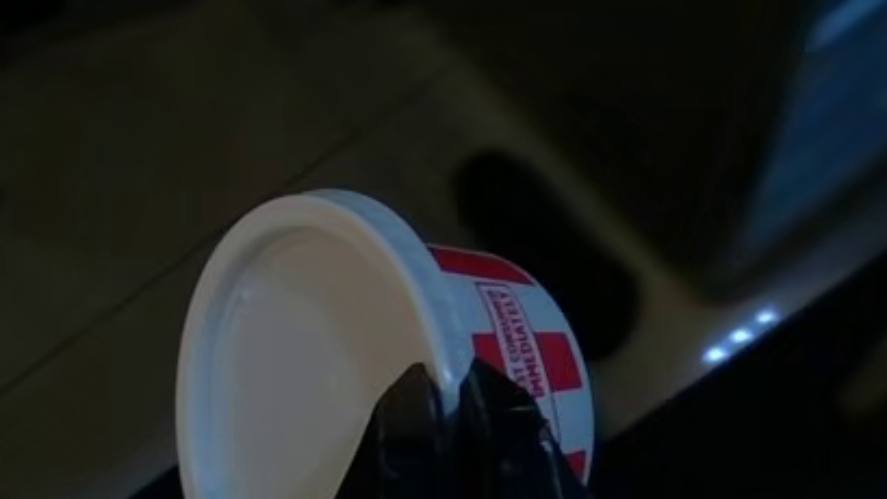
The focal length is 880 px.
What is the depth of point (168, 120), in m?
0.842
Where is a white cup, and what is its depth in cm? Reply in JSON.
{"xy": [345, 380], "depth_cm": 14.2}
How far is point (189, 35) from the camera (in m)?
0.861
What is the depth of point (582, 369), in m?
0.147
